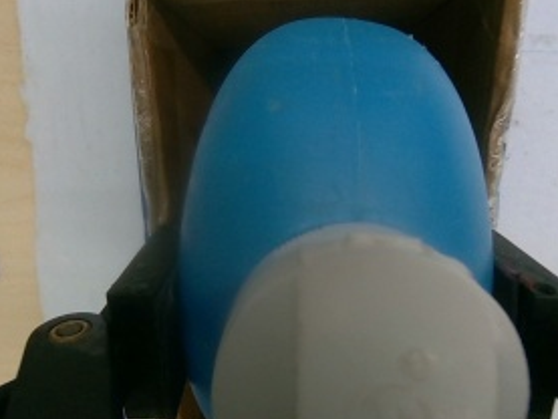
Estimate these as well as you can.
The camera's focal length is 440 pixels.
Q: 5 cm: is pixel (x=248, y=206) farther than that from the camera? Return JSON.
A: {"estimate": true}
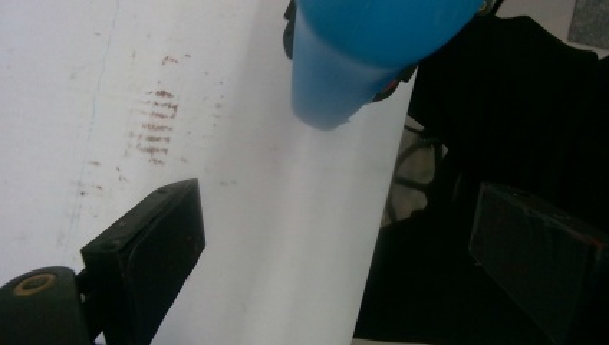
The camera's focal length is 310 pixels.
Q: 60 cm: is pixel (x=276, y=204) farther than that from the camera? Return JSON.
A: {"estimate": false}
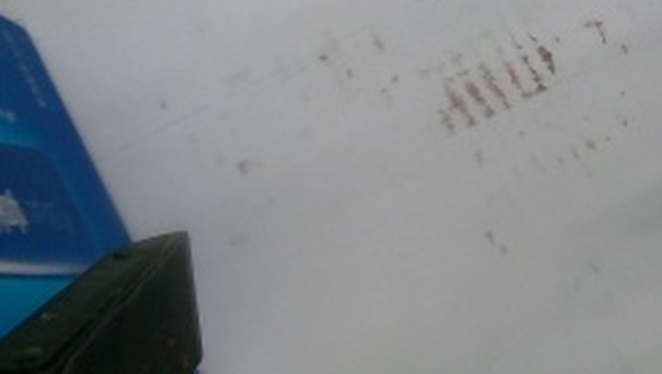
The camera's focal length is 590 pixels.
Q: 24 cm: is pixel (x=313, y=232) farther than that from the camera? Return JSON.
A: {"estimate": true}
